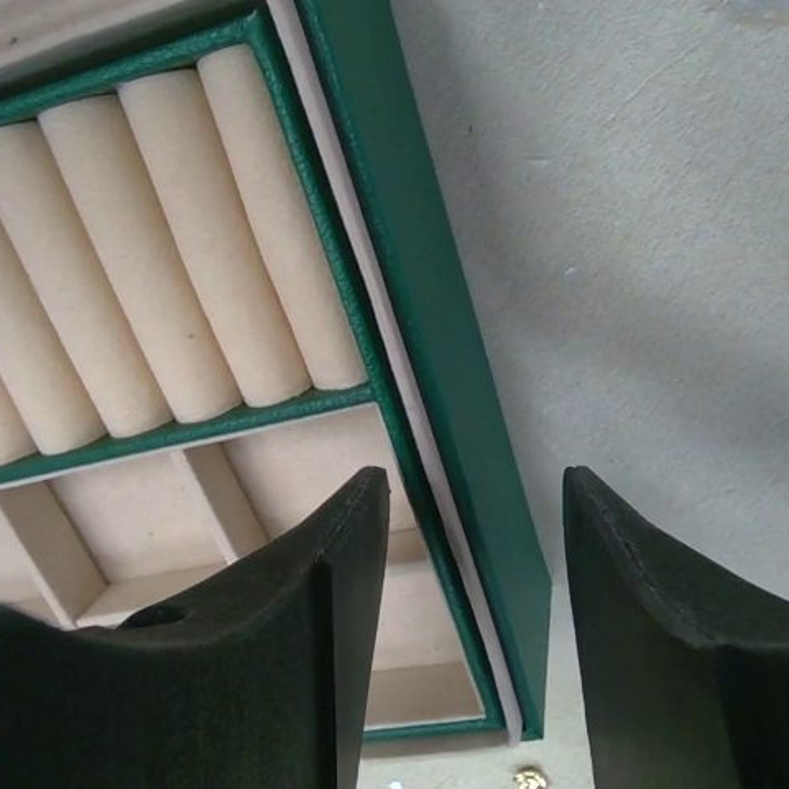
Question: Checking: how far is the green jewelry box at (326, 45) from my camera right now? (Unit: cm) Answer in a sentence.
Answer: Looking through the camera, the green jewelry box is about 11.4 centimeters away.

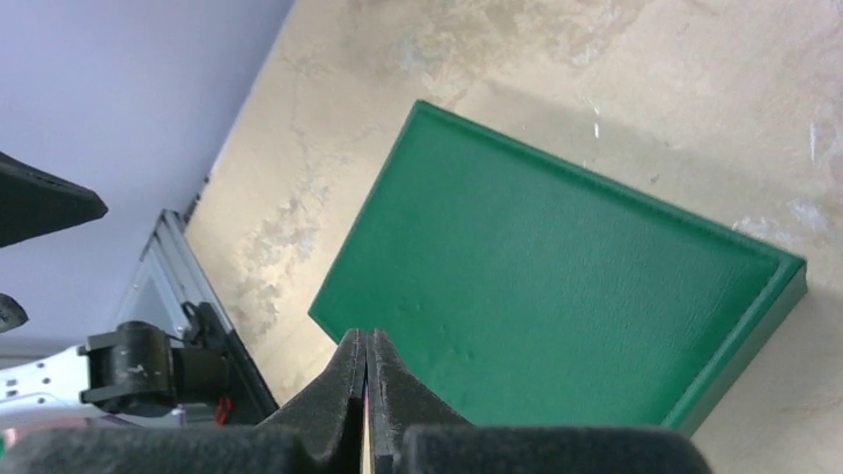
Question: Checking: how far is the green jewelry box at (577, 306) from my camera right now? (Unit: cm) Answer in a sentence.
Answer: Looking through the camera, the green jewelry box is about 24.6 centimeters away.

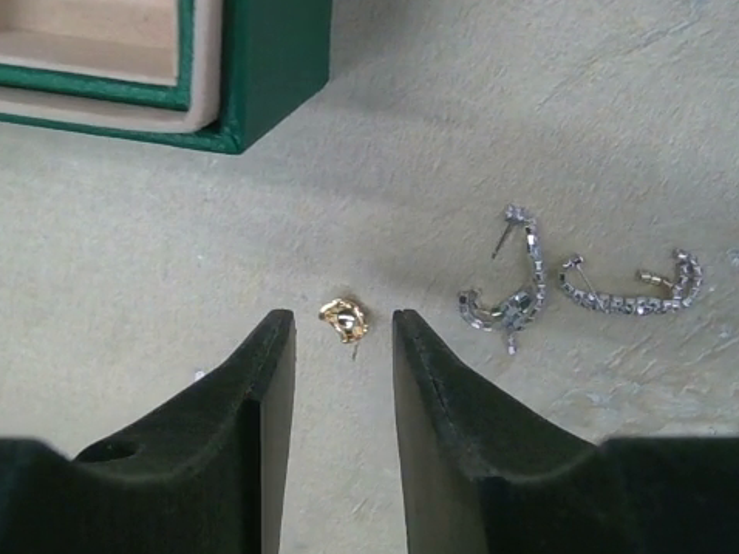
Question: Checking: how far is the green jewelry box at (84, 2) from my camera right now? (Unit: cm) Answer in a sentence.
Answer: Looking through the camera, the green jewelry box is about 11.6 centimeters away.

